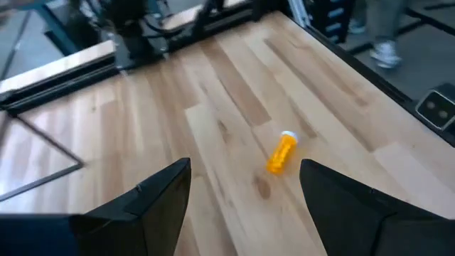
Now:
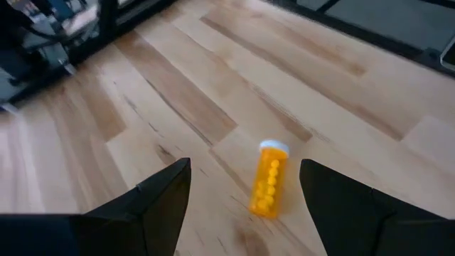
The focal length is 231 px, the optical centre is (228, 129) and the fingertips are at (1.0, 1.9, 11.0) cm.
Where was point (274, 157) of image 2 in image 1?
[288, 142]
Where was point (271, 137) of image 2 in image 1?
[290, 130]
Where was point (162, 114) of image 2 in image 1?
[224, 100]
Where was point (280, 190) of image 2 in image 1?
[287, 161]
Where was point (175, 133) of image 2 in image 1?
[230, 114]
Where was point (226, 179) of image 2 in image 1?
[256, 149]
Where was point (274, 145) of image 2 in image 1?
[290, 134]
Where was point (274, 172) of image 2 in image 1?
[285, 150]
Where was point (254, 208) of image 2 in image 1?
[269, 167]
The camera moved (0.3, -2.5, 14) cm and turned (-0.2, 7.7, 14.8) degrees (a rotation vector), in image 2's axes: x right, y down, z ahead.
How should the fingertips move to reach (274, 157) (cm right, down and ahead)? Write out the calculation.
Match in image 1: (288, 142)
Lens distortion: small
Corrected for the turn = (288, 142) rotated by (0.2, -7.7, -14.8) degrees = (257, 129)
Disparity in y = 129 - 157 = -28 px
Pixels from centre = 129 - 129 = 0 px
Depth = (focal length * move down - pixels from centre * move ahead) / disparity = (231 * (-2.5) - 0 * 14) / (-28) = (-577.5 - 0) / (-28) = -577.5 / (-28) = 20.6 cm
Right of the camera = (x - centre x) * depth / focal length = (274 - 228) * 20.6 / 231 = 4.1 cm
Down from the camera = (y - centre y) * depth / focal length = (157 - 129) * 20.6 / 231 = 2.5 cm
From the fingertips = (right, down, depth) - fingertips = (4.1, 2.5, 20.6) - (1.0, 1.9, 11.0) = (3.1, 0.6, 9.6) cm
Would closing now pinch that exact spot? no
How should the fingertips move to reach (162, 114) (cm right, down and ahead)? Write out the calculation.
Match in image 1: (224, 100)
Lens distortion: small
Corrected for the turn = (224, 100) rotated by (0.2, -7.7, -14.8) degrees = (185, 105)
Disparity in x = 185 - 162 = 23 px
Pixels from centre = 185 - 228 = -43 px
Depth = (focal length * move right - pixels from centre * move ahead) / disparity = (231 * 0.3 - (-43) * 14) / 23 = (69.3 - (-602)) / 23 = 671.3 / 23 = 29.2 cm
Right of the camera = (x - centre x) * depth / focal length = (162 - 228) * 29.2 / 231 = -8.3 cm
Down from the camera = (y - centre y) * depth / focal length = (114 - 129) * 29.2 / 231 = -1.9 cm
From the fingertips = (right, down, depth) - fingertips = (-8.3, -1.9, 29.2) - (1.0, 1.9, 11.0) = (-9.3, -3.8, 18.2) cm
Would closing now pinch that exact spot? no
